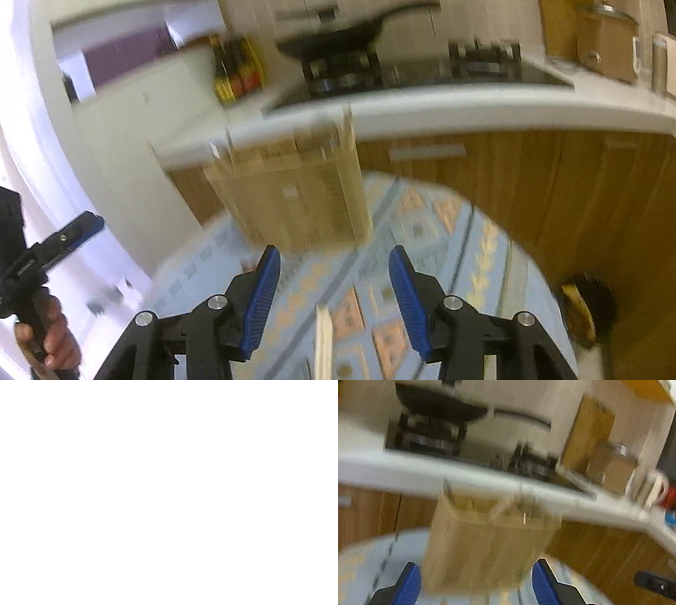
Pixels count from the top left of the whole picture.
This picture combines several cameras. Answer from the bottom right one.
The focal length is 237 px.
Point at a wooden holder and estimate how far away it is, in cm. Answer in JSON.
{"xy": [489, 549], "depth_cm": 31.4}
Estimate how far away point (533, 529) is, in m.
0.33
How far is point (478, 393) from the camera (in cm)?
98.1
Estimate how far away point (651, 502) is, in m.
1.12
